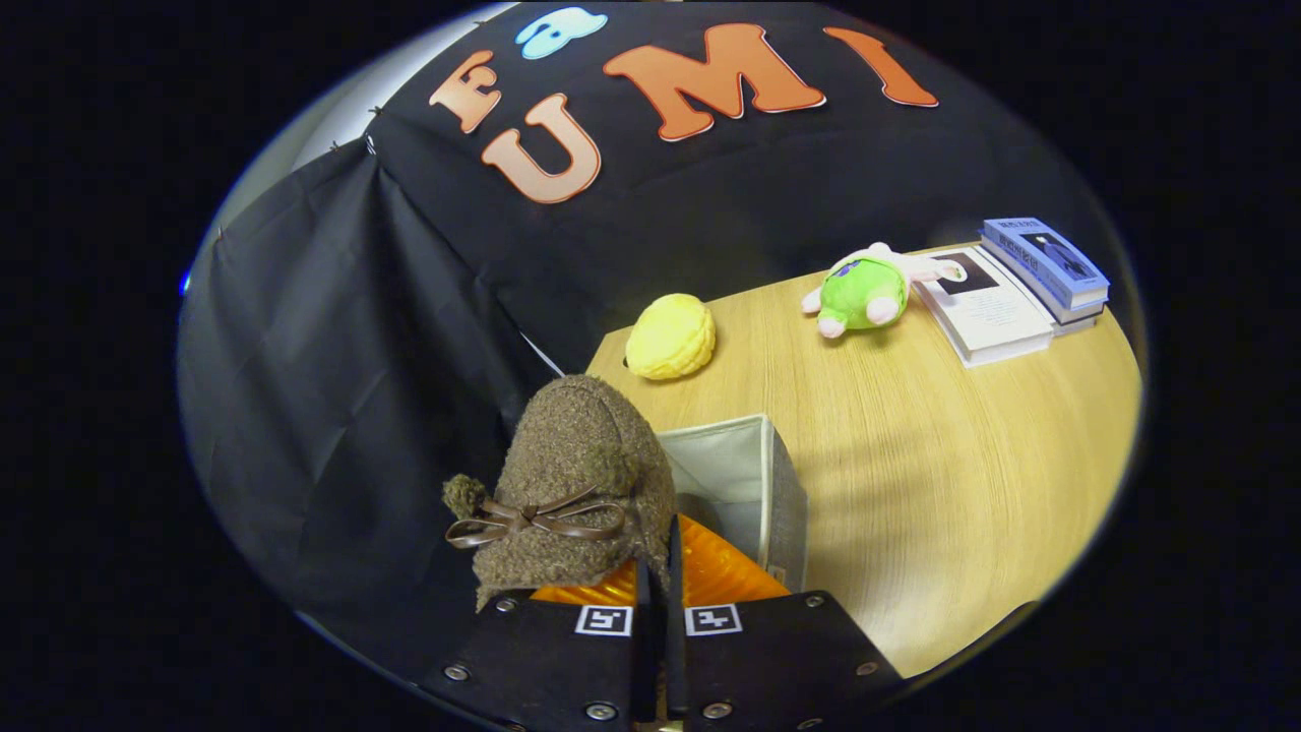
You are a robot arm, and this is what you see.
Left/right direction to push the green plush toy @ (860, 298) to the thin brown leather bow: left.
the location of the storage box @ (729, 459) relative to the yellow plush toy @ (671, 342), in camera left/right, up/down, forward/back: 3.8 cm to the right, 14.0 cm down and 26.6 cm back
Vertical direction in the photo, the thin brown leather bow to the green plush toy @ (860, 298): up.
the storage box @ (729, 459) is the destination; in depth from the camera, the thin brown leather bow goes farther
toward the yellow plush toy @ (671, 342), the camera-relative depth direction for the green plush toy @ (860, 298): farther
